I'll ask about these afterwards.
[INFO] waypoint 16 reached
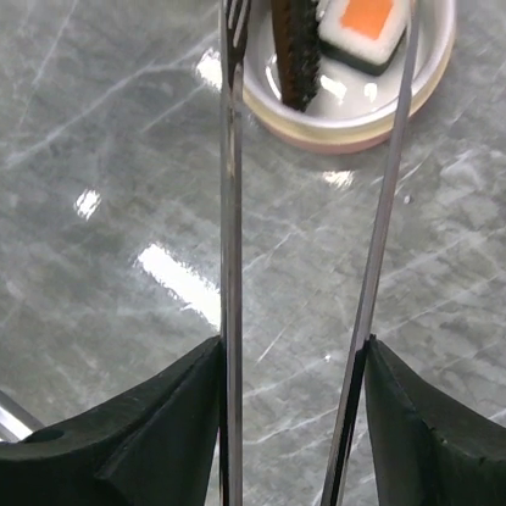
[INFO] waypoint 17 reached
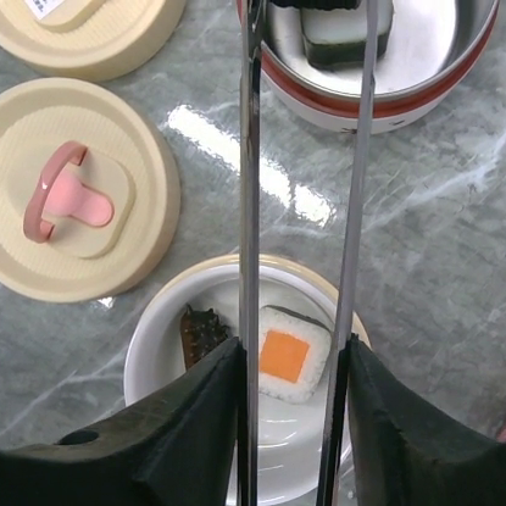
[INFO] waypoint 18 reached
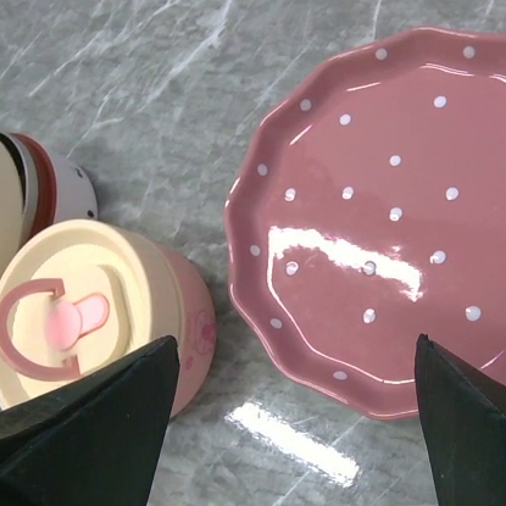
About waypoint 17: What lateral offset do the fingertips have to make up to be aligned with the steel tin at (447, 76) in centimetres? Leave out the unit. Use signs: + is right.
6.3
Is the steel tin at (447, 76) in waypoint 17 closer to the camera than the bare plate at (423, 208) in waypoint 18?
yes
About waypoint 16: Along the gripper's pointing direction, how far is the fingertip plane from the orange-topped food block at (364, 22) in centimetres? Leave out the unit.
17.6
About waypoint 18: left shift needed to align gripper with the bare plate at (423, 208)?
no
